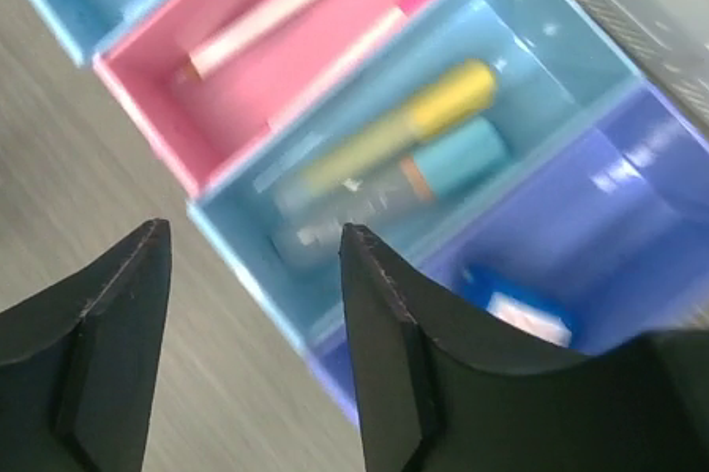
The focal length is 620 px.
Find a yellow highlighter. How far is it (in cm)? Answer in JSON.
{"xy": [463, 92], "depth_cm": 28.2}
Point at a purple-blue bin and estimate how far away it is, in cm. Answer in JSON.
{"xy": [635, 226], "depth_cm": 28.8}
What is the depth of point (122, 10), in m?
0.337
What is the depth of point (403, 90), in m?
0.312
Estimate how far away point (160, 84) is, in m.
0.323
